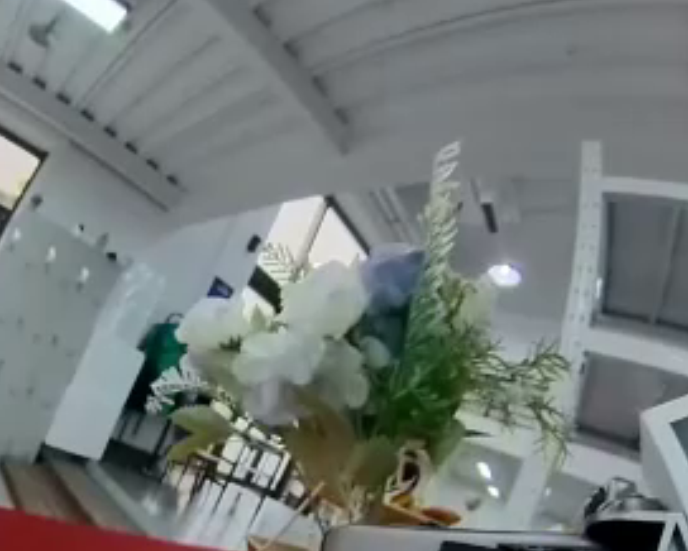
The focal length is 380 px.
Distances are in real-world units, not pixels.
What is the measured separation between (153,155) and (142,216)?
556 mm

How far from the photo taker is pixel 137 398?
9.428 ft

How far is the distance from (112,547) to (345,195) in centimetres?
618.9

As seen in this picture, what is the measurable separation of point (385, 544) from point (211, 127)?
311.4cm

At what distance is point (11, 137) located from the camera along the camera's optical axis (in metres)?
2.631

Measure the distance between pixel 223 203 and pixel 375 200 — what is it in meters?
3.390

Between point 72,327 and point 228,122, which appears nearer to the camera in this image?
point 72,327

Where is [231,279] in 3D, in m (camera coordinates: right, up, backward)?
(-1.183, -0.004, -4.175)

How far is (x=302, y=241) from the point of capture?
18.137 feet

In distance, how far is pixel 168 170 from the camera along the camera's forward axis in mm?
3422

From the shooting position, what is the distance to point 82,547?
0.295 meters

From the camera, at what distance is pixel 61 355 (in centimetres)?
220.9

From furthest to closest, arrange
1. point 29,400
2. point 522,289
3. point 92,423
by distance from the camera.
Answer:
point 522,289
point 92,423
point 29,400

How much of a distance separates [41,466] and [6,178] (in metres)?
2.505

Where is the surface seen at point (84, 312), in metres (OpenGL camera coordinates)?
(-1.848, -0.156, -2.410)

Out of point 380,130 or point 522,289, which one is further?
point 522,289

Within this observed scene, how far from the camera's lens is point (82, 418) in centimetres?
224.4

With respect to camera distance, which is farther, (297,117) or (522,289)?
(522,289)

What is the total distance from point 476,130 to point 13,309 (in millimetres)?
2944

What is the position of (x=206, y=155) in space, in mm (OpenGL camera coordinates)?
(-1034, 1026, -3135)

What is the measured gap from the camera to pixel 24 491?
53.43 inches

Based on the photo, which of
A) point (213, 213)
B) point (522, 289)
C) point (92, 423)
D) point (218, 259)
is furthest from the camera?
point (522, 289)

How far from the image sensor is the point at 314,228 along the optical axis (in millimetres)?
5840
